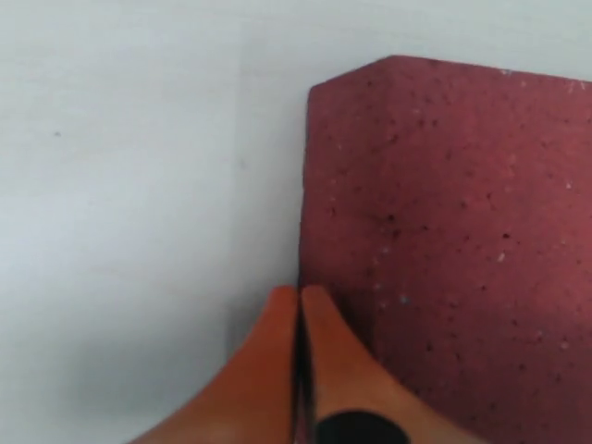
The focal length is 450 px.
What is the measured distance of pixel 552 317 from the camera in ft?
0.392

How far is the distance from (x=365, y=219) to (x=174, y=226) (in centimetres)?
5.9

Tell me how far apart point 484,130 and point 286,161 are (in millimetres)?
60

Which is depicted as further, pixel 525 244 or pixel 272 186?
pixel 272 186

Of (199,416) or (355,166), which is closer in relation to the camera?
(199,416)

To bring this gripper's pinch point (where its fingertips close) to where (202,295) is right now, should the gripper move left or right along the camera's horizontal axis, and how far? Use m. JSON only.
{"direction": "left", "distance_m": 0.030}

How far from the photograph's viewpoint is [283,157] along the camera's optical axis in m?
0.146

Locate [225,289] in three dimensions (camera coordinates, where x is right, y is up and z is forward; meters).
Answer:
(-0.022, -0.028, 0.142)

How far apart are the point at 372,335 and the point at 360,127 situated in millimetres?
50

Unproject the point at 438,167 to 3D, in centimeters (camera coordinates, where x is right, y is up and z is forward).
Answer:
(3.4, 0.8, 10.7)

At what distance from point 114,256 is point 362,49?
10.2 cm

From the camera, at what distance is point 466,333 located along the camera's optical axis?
10.9cm

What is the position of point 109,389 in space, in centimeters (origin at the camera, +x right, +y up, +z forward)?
(-5.3, -5.4, 13.2)

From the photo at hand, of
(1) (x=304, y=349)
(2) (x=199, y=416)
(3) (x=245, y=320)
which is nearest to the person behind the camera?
(2) (x=199, y=416)

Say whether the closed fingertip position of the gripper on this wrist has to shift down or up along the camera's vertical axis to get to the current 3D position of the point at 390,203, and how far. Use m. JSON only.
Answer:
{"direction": "up", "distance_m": 0.031}

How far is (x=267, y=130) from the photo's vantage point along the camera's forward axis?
0.144 metres

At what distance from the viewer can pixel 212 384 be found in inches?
2.92

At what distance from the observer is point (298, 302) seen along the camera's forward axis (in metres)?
0.106

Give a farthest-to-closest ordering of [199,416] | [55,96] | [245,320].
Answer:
1. [245,320]
2. [55,96]
3. [199,416]

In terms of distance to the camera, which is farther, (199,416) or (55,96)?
(55,96)

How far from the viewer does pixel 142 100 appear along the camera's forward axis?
0.130 meters

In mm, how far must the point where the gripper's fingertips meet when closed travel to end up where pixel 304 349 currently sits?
21

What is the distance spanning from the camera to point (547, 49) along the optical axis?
0.183 m

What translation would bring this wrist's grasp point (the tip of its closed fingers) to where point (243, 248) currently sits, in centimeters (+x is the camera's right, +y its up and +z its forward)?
(-1.8, 1.7, 2.4)

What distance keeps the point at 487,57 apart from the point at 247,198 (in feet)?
0.349

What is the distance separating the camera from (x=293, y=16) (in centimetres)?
14.5

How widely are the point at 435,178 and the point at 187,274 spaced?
0.077m
